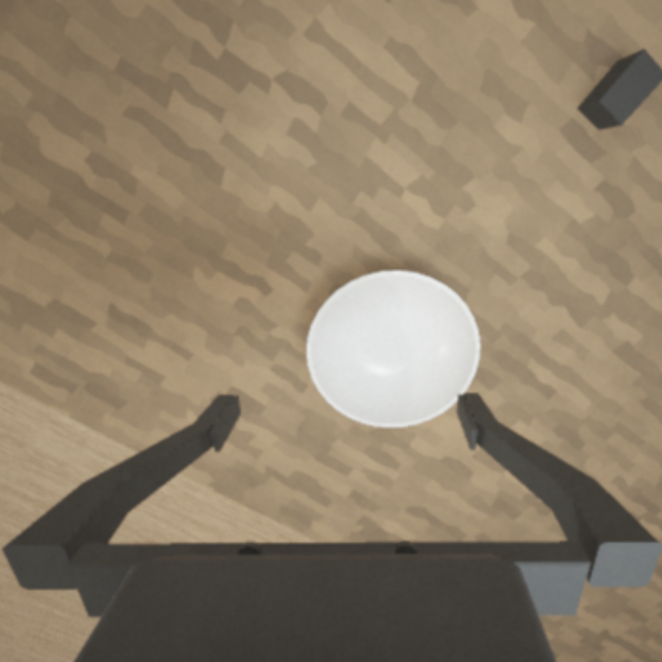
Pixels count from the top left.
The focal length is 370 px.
The gap between the jaw tips and the bowl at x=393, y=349 is about 21.7 cm.
The side offset from the fingertips to the surface at x=8, y=234 works out to 31.8 cm to the left.
As shown by the wrist cam, the gripper reaches the block in aim by moving up.
The gripper's remaining advance to be level with the block is 17.5 cm.
To be in line with the block, the fingertips should slide 19.3 cm to the right.
From the wrist cam's viewpoint, getting the tool on the surface at x=8, y=234 means going up.
